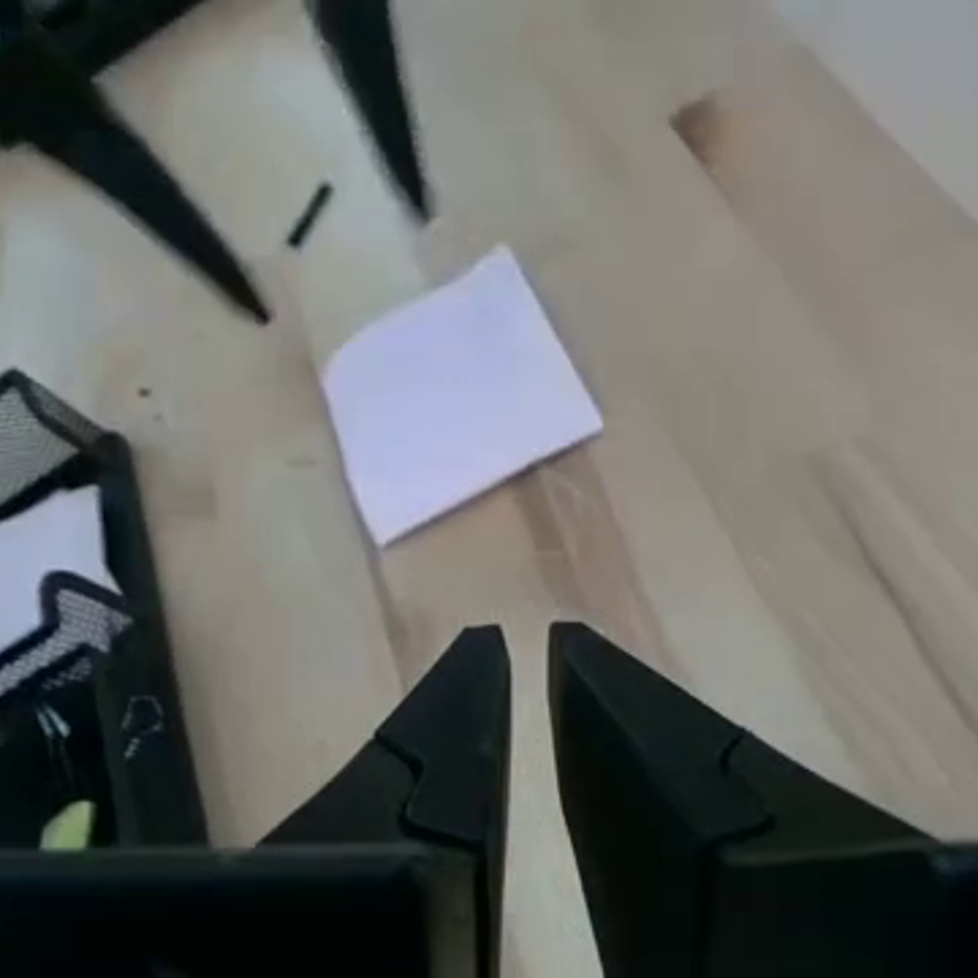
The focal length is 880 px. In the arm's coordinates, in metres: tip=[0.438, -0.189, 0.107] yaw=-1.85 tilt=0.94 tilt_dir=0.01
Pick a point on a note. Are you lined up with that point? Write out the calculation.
Note: at (457, 395)
Where the gripper would land, going straight down: (662, 809)
Gap right in the image ≈ -0.044 m
Gap up in the image ≈ 0.124 m
Image right, in the arm's axes = (cos(yaw), sin(yaw)) = (cos(-1.85), sin(-1.85)) = (-0.276, -0.961)
Image up, in the arm's axes = (-sin(yaw), cos(yaw)) = (0.961, -0.276)
Move = gap right * image right + gap up * image up = -0.044 * (-0.276, -0.961) + 0.124 * (0.961, -0.276) = (0.131, 0.008) m
New position = tip + move = (0.438, -0.189) + (0.131, 0.008) = (0.569, -0.181) m
Length of the move = sqrt(0.131^2 + 0.008^2) = 0.131 m
Lined up (within 0.02 m)? 0.131 >= 0.02, so no
